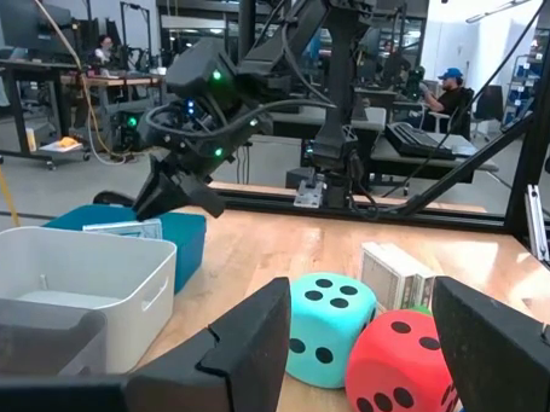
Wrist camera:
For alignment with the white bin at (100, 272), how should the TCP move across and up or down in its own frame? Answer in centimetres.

Go 27.0 centimetres left and 15.5 centimetres down.

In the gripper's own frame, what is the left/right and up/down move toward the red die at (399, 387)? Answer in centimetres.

Move 4.6 centimetres right and 16.0 centimetres down.

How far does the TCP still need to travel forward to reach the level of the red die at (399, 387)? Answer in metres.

Something like 0.135 metres.

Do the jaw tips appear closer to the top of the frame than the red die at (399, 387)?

Yes.

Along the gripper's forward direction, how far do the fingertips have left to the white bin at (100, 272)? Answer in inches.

Still 12.1 inches.

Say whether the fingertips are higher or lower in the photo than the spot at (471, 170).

In the photo, the fingertips appear lower than the spot at (471, 170).

